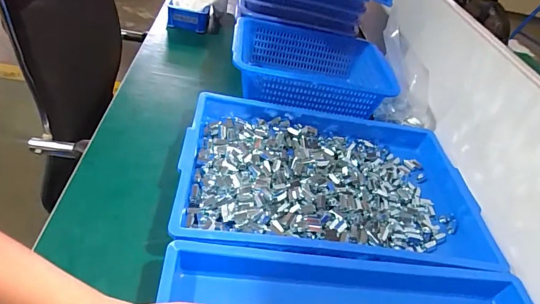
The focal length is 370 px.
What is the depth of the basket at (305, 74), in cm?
71.9
